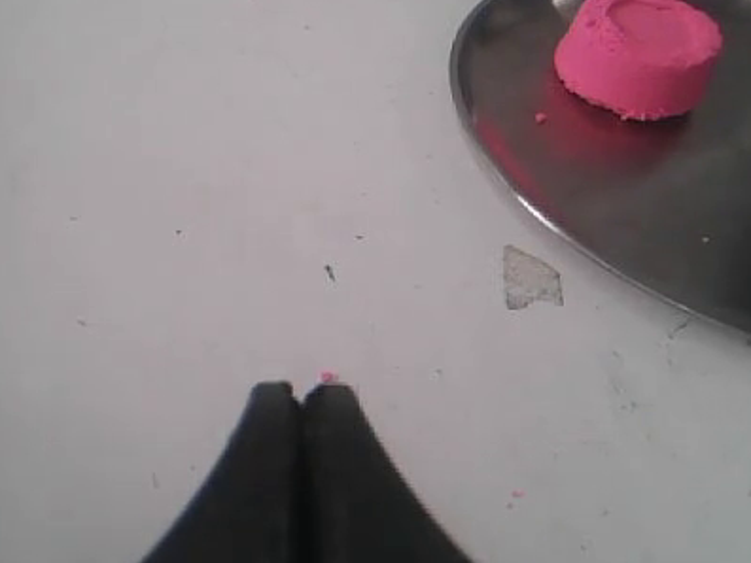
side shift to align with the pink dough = 0.14 metres to the right
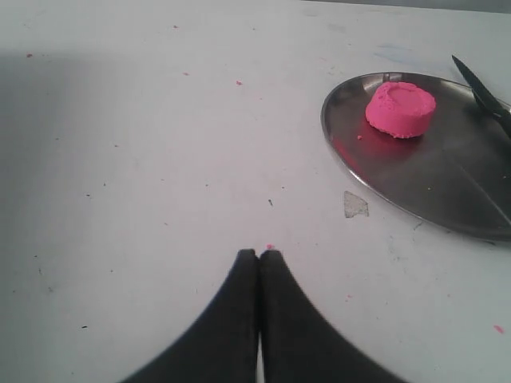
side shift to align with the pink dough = 0.15 metres to the right
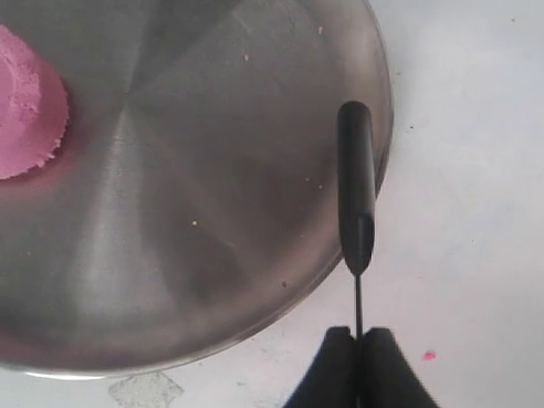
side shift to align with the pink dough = 0.13 metres to the left
